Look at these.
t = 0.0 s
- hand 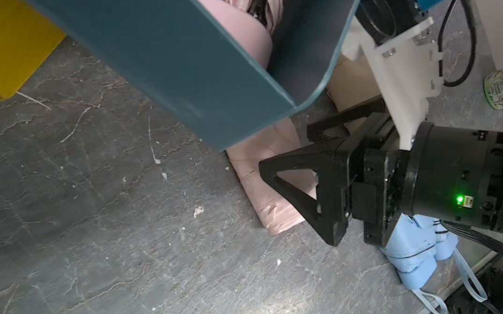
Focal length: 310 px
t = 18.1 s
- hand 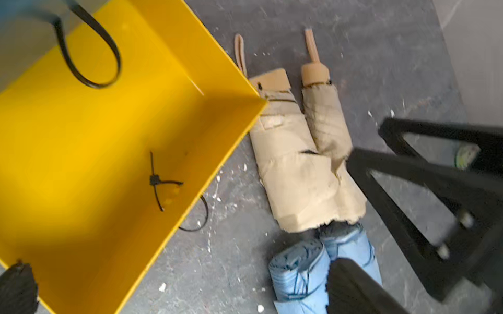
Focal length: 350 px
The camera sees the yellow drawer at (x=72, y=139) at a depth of 24.1 cm.
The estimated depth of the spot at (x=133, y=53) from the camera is 27.1 cm.
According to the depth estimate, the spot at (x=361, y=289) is 9.4 cm from the camera.
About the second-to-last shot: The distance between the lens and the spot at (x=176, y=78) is 10.3 cm.
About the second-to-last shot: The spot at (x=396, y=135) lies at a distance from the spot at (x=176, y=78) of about 13.7 cm.
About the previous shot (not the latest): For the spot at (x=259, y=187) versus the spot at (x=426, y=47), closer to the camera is the spot at (x=426, y=47).
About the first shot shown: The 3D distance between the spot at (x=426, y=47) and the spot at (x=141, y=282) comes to 25.9 cm.
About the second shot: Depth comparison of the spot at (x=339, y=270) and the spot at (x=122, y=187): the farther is the spot at (x=122, y=187).
